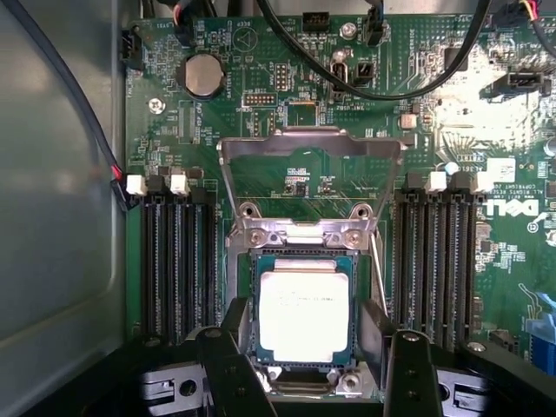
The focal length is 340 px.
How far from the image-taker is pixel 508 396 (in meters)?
0.08

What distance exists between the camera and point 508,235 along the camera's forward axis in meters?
0.16

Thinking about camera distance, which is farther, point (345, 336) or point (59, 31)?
point (345, 336)

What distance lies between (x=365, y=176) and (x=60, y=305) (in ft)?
0.47

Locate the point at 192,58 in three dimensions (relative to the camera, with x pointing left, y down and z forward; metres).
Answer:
(0.041, -0.074, 0.164)

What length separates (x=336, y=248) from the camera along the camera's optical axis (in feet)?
0.54

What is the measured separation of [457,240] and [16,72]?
18.6 cm

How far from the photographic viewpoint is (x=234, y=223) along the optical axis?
0.17m

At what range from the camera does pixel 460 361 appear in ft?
0.32

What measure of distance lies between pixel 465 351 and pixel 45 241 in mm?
142

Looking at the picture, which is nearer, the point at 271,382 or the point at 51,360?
the point at 51,360

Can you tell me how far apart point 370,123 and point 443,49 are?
5.0cm

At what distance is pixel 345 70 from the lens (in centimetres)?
15.2

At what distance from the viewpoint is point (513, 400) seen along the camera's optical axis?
0.08 m

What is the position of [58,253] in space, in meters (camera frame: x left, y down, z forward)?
(0.083, 0.016, 0.129)

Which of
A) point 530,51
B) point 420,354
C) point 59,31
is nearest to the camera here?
point 420,354

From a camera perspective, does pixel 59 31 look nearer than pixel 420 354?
No

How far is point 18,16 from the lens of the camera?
106mm

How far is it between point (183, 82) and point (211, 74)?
1.4 cm

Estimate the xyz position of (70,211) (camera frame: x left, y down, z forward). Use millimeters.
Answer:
(83, 0, 135)

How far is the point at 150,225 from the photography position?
0.17 m

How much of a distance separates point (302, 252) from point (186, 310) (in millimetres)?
65

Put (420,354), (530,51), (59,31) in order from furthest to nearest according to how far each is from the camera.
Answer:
(530,51) → (59,31) → (420,354)
